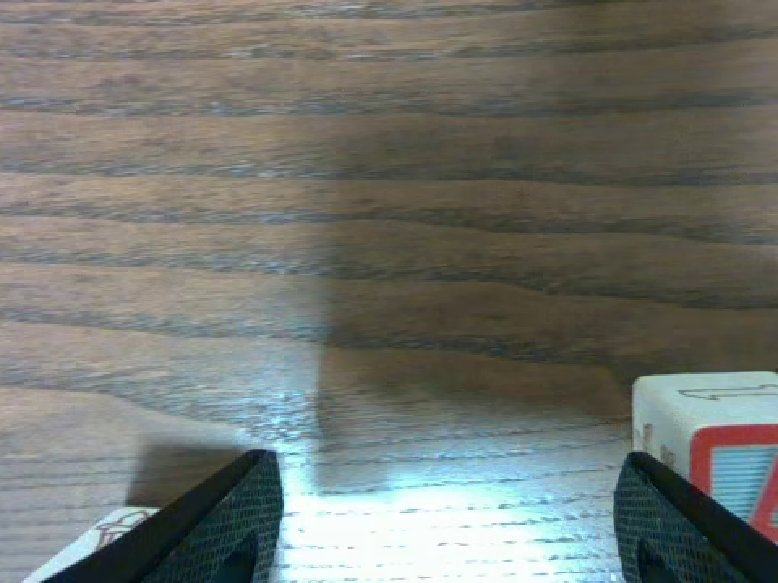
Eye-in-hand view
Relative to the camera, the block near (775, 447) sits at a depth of eight centimetres.
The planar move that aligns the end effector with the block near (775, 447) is five centimetres right and two centimetres up.
